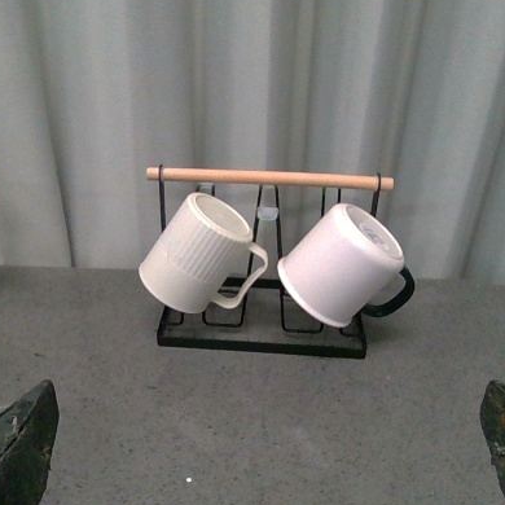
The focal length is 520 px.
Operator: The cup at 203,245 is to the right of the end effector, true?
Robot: no
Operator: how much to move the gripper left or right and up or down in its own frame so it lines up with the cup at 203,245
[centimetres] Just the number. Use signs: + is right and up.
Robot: -2.2, -14.3
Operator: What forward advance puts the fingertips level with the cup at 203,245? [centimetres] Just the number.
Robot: 35.2
